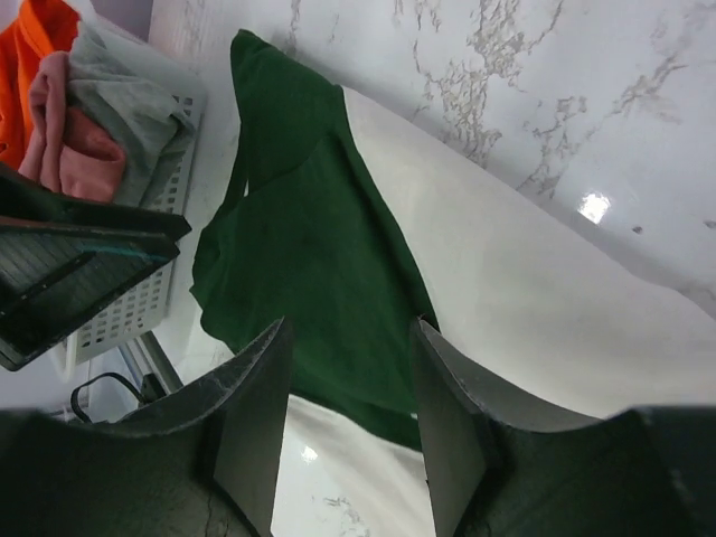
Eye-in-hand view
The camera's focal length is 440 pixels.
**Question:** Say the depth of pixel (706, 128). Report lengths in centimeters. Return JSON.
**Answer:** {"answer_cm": 15.2}

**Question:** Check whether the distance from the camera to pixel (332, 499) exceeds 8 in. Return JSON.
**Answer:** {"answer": true}

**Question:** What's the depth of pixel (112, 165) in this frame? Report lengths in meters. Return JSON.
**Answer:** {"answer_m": 0.291}

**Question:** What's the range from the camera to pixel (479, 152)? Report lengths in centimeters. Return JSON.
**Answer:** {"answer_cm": 21.3}

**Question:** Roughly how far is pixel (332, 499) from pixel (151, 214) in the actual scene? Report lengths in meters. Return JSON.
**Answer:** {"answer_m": 0.231}

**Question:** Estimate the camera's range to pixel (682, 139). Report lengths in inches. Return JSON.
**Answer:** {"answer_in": 6.2}

